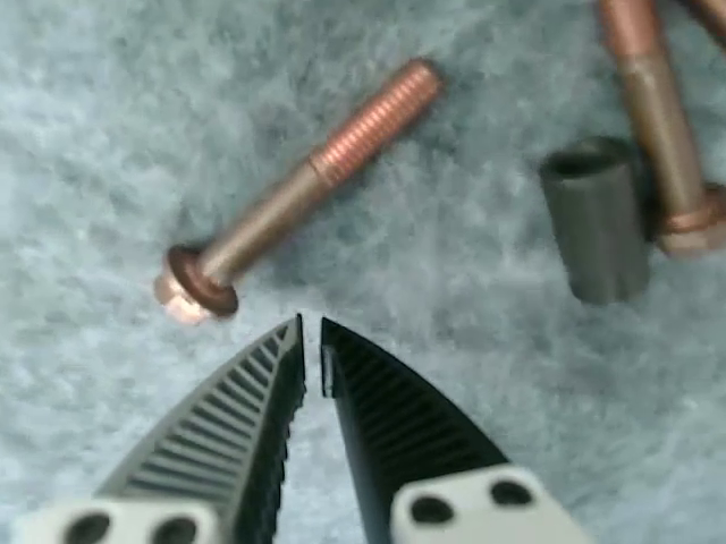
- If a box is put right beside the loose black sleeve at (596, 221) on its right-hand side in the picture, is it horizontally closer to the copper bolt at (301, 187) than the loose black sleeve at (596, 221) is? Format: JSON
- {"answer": "no"}
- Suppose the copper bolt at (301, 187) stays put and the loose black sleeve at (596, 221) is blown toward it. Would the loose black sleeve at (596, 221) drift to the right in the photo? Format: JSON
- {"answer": "no"}
